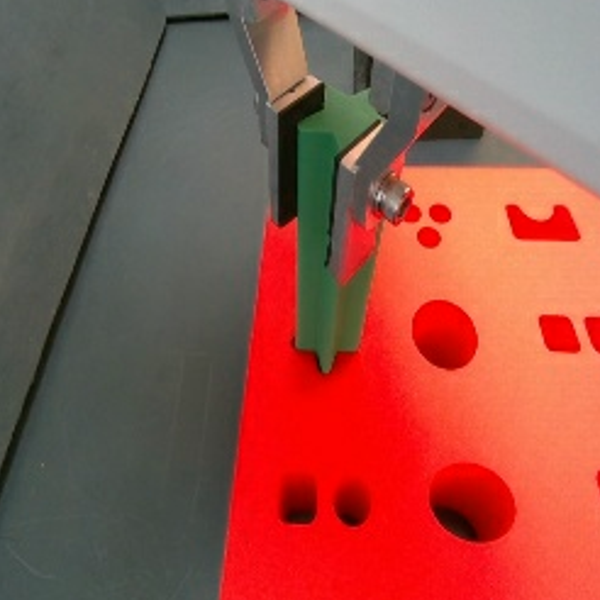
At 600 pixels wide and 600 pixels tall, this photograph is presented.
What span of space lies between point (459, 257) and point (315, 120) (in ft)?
0.489

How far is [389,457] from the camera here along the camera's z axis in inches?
7.34

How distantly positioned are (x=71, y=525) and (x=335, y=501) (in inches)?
6.50

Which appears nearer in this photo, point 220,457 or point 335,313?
point 335,313

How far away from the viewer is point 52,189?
0.323 meters

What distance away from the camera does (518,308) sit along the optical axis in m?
0.224

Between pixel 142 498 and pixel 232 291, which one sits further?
pixel 232 291

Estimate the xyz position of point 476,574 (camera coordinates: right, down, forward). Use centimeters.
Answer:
(7.5, 8.8, 16.0)

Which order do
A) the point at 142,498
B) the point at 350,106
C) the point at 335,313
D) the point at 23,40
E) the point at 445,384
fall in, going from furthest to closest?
1. the point at 23,40
2. the point at 142,498
3. the point at 445,384
4. the point at 335,313
5. the point at 350,106

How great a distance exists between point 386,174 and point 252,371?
127mm

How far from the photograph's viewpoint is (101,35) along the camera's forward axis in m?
0.422

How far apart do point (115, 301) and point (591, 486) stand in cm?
32.1

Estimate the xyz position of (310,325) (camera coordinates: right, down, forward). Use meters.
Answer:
(0.006, 0.010, 0.194)

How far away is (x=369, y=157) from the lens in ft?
0.371

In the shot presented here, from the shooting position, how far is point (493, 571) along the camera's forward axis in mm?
161

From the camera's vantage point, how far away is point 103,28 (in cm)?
42.9

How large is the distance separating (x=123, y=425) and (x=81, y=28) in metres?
0.335

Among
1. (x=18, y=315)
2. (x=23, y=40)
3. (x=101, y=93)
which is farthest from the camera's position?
(x=101, y=93)

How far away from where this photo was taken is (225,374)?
27.1 cm

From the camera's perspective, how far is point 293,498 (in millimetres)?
195

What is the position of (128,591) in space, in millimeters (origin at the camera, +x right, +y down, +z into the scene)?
(-96, 122, 209)

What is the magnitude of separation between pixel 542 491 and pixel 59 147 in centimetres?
40.4

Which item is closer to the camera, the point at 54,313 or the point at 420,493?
the point at 420,493
